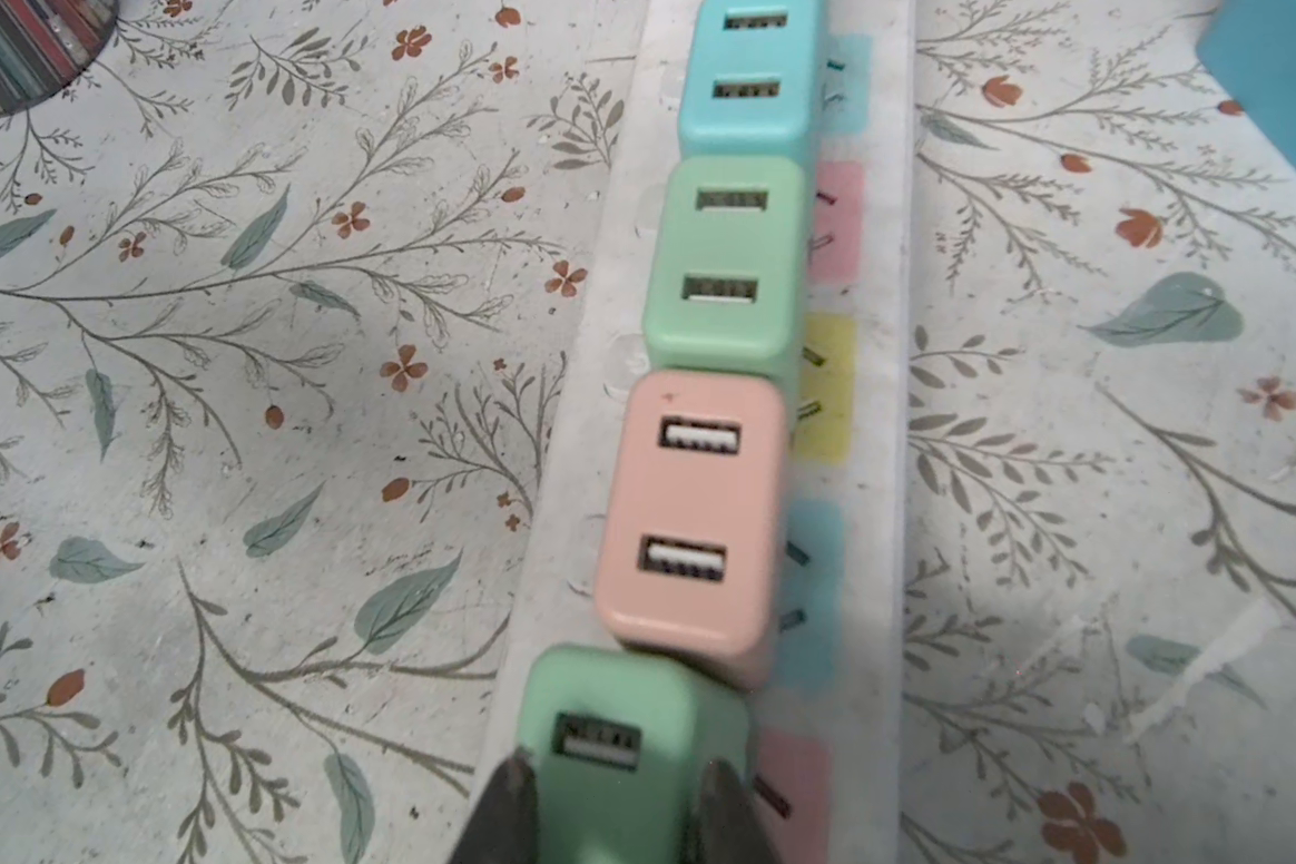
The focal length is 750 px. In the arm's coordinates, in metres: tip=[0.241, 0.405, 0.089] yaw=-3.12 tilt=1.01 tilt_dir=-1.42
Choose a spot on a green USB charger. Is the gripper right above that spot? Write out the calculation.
Green USB charger: at (605, 833)
Where the gripper would land: (609, 800)
Offset right in the picture: about 0.000 m
Offset up in the picture: about -0.004 m
Picture right, in the arm's axes = (cos(yaw), sin(yaw)) = (cos(-3.12), sin(-3.12)) = (-1.000, -0.022)
Picture up, in the arm's axes = (-sin(yaw), cos(yaw)) = (0.022, -1.000)
Move = offset right * picture right + offset up * picture up = 0.000 * (-1.000, -0.022) + (-0.004) * (0.022, -1.000) = (0.000, 0.004) m
Goal = tip + move = (0.241, 0.405) + (0.000, 0.004) = (0.241, 0.409) m
Distance to move = sqrt(0.000^2 + 0.004^2) = 0.004 m
Lined up (within 0.02 m)? 0.004 < 0.02, so yes
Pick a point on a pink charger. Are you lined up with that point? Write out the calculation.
Pink charger: at (688, 519)
Where the gripper would land: (609, 800)
Offset right in the picture: about 0.012 m
Offset up in the picture: about 0.034 m
Picture right, in the arm's axes = (cos(yaw), sin(yaw)) = (cos(-3.12), sin(-3.12)) = (-1.000, -0.022)
Picture up, in the arm's axes = (-sin(yaw), cos(yaw)) = (0.022, -1.000)
Move = offset right * picture right + offset up * picture up = 0.012 * (-1.000, -0.022) + 0.034 * (0.022, -1.000) = (-0.011, -0.034) m
Goal = tip + move = (0.241, 0.405) + (-0.011, -0.034) = (0.230, 0.371) m
Distance to move = sqrt((-0.011)^2 + (-0.034)^2) = 0.036 m
Lined up (within 0.02 m)? 0.036 >= 0.02, so no
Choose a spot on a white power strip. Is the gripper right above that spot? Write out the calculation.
White power strip: at (866, 463)
Where the gripper would land: (609, 800)
Offset right in the picture: about 0.045 m
Offset up in the picture: about 0.058 m
Picture right, in the arm's axes = (cos(yaw), sin(yaw)) = (cos(-3.12), sin(-3.12)) = (-1.000, -0.022)
Picture up, in the arm's axes = (-sin(yaw), cos(yaw)) = (0.022, -1.000)
Move = offset right * picture right + offset up * picture up = 0.045 * (-1.000, -0.022) + 0.058 * (0.022, -1.000) = (-0.044, -0.059) m
Goal = tip + move = (0.241, 0.405) + (-0.044, -0.059) = (0.197, 0.346) m
Distance to move = sqrt((-0.044)^2 + (-0.059)^2) = 0.074 m
Lined up (within 0.02 m)? 0.074 >= 0.02, so no
